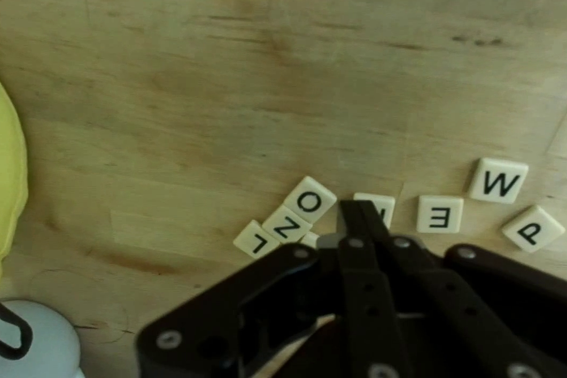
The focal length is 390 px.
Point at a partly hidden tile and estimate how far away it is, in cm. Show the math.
Pixel: (440, 208)
Endpoints: (417, 213), (461, 215)
Size in pixels = √((461 - 417)² + (215 - 213)²) = 44 px
True size ≈ 1.9 cm
Depth = focal length × true size / size in pixels = 390 × 1.9 / 44 = 16.8 cm
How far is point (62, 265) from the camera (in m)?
0.241
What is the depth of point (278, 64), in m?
0.159
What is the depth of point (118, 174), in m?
0.199
